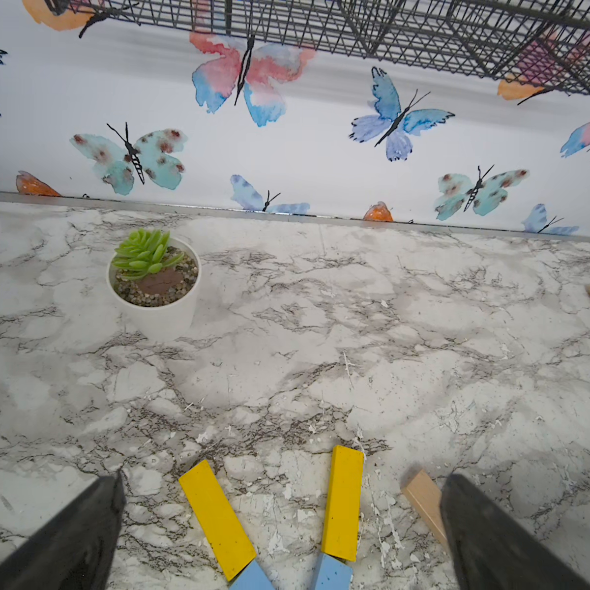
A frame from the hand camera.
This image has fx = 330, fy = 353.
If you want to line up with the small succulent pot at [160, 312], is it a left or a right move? left
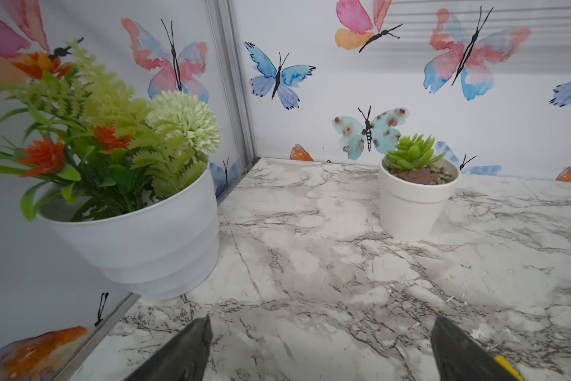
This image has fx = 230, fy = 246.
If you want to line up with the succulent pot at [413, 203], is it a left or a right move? right
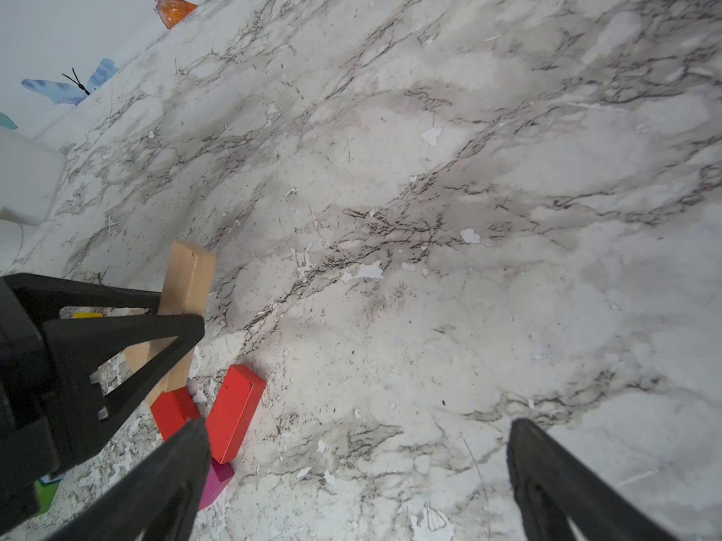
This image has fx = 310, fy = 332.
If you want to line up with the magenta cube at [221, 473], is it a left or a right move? left
